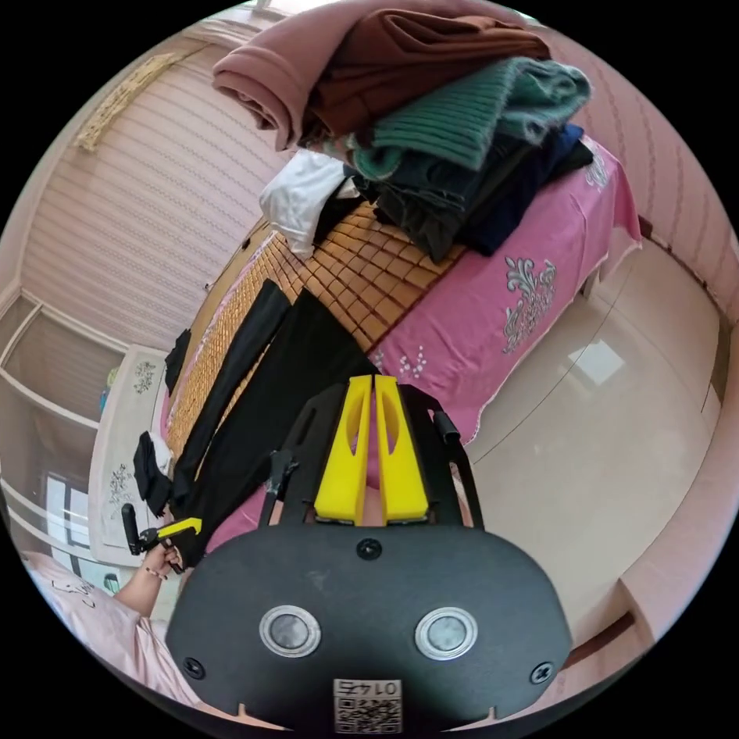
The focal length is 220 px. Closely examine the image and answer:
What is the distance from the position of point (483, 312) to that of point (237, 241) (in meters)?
2.02

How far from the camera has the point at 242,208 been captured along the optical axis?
51.95 inches

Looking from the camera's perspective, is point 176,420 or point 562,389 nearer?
point 562,389

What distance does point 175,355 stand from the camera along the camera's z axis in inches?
55.25

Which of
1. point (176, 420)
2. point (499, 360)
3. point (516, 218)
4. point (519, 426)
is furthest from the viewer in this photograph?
point (176, 420)

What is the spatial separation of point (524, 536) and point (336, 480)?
0.76 m

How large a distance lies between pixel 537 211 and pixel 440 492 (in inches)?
12.65

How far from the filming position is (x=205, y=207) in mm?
1160

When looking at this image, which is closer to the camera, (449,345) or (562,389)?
(449,345)

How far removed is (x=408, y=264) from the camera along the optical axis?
26.4 centimetres

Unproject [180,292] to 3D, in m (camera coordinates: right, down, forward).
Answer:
(-1.658, -0.693, 1.464)

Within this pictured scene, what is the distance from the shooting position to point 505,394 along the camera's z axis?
65.3 cm

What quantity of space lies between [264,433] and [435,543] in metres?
0.35

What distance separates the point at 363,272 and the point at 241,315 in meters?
0.51

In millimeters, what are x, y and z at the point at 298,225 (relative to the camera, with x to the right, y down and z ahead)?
(-159, -322, 421)

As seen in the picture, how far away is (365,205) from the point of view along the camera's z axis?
40.8 cm

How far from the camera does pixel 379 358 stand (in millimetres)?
250

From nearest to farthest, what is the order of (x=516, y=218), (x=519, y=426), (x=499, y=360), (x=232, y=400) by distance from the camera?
(x=516, y=218), (x=499, y=360), (x=232, y=400), (x=519, y=426)

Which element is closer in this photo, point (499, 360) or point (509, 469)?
point (499, 360)

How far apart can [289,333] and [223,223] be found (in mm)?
1784

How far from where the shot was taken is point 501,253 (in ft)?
0.67

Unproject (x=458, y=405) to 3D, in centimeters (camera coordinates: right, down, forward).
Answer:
(13.1, 5.2, 30.8)

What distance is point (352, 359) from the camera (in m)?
0.26
